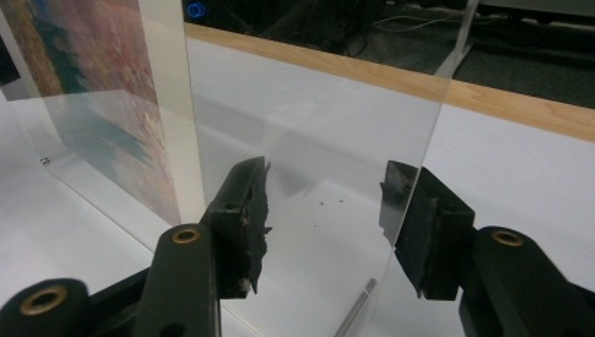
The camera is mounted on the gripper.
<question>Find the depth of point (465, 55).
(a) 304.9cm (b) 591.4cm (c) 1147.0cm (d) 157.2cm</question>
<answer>d</answer>
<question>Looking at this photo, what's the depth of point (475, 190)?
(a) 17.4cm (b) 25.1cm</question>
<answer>b</answer>
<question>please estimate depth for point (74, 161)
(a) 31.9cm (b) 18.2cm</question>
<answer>a</answer>
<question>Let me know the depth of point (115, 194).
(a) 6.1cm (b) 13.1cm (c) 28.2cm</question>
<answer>c</answer>
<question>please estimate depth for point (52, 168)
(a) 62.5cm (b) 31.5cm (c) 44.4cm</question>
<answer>b</answer>
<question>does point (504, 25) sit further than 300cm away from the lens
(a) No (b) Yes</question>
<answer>a</answer>
